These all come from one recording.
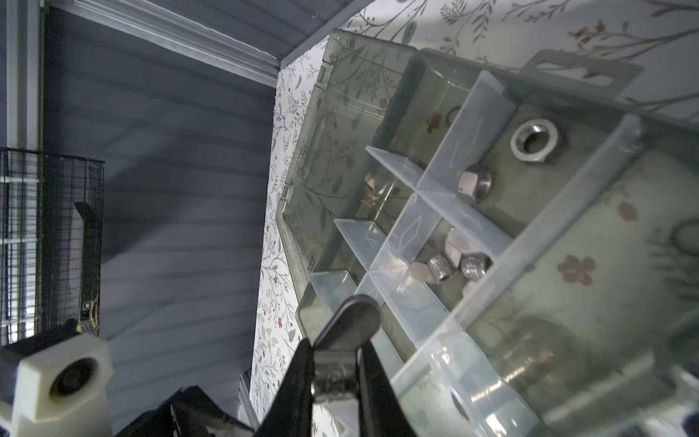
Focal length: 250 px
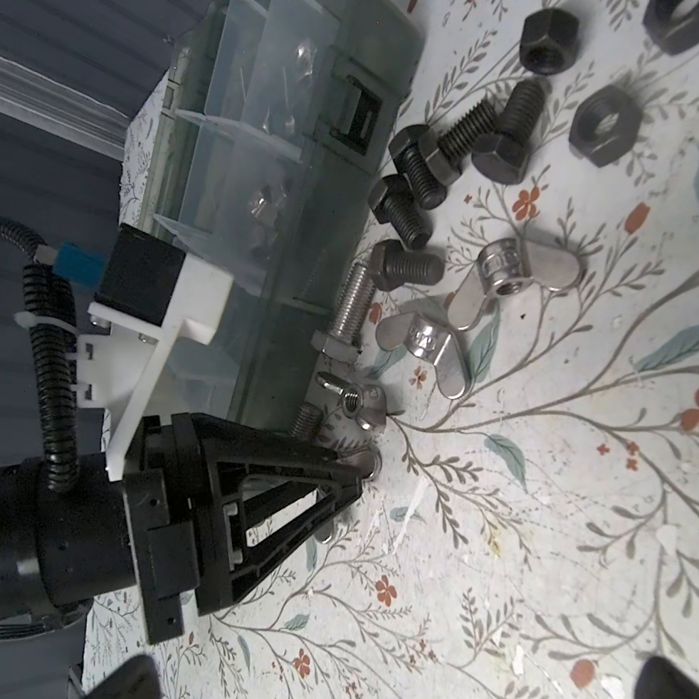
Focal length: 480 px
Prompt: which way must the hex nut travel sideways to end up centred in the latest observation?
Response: Left

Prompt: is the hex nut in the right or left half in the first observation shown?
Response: Right

